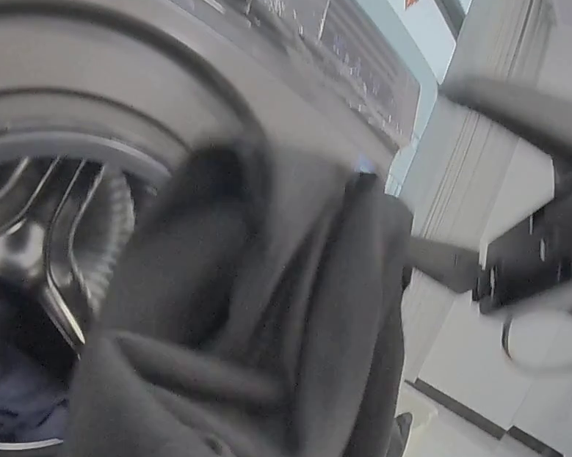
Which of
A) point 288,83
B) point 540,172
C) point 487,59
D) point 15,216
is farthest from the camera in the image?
point 540,172

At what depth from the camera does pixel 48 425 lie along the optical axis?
1.080 ft

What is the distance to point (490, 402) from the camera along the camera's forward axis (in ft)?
6.72

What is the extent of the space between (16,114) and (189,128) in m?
0.12

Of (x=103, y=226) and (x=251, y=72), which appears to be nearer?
(x=251, y=72)

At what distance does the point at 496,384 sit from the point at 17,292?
8.174ft

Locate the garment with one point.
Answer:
[222, 432]

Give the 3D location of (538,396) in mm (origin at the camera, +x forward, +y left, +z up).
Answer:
(1976, -1623, -969)

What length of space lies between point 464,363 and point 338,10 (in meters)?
2.41

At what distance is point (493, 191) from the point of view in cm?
231.0

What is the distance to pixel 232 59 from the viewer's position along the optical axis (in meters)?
0.28

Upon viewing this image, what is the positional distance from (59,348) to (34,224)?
19.5 centimetres

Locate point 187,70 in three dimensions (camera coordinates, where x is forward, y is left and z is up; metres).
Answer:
(0.266, 0.067, 0.113)

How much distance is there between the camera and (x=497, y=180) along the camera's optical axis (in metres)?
2.29

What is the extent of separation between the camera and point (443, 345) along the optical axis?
2.33 meters

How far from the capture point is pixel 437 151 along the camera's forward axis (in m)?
1.65

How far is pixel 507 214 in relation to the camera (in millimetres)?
2318

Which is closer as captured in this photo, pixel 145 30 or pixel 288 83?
pixel 145 30
